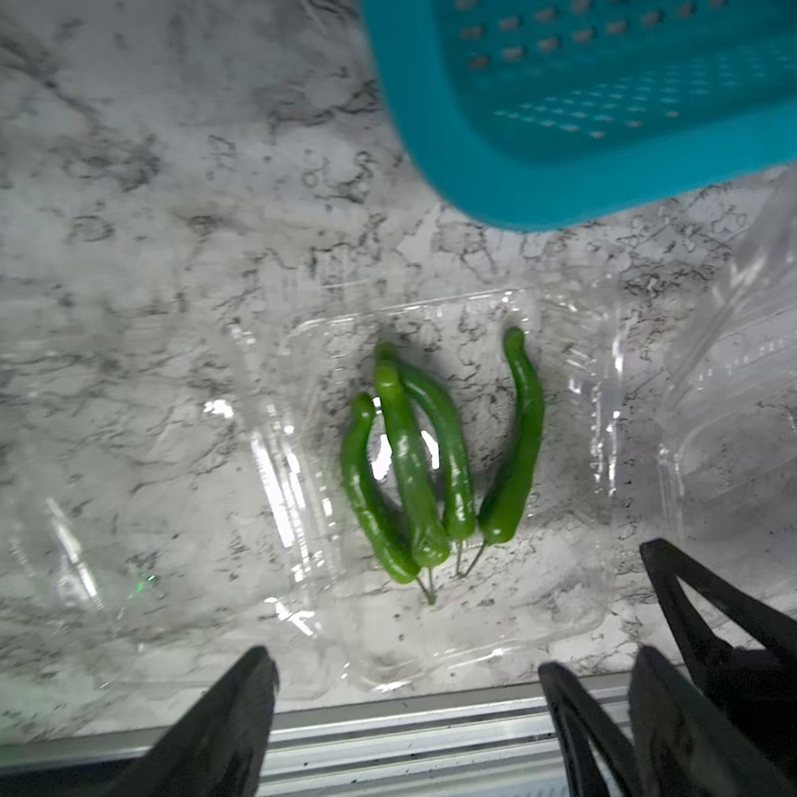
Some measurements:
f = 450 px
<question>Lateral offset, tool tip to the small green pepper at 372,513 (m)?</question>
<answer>left: 0.033 m</answer>
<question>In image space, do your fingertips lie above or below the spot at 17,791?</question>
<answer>above</answer>
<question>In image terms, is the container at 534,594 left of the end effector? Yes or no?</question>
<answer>no</answer>
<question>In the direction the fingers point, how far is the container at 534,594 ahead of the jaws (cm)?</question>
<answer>14.6 cm</answer>
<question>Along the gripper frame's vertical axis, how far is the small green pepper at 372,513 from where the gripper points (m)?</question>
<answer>down: 0.055 m</answer>
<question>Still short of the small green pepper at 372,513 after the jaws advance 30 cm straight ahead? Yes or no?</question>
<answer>no</answer>
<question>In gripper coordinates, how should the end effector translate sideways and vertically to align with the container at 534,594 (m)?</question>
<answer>right: 0.060 m and down: 0.140 m</answer>
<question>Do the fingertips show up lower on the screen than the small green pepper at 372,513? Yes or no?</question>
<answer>yes</answer>
